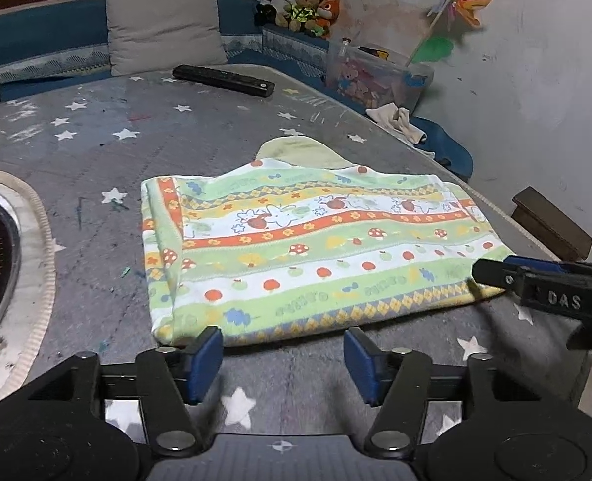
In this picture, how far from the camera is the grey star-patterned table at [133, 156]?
Maybe 33.2 centimeters.
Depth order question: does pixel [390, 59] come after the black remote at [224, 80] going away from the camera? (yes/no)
Yes
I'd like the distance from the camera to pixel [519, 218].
Looks like 114.5 centimeters.
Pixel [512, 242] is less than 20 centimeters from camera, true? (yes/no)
No
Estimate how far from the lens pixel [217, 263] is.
It's 21.6 centimeters away.
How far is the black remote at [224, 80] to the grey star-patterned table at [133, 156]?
I get 25.0 centimeters.
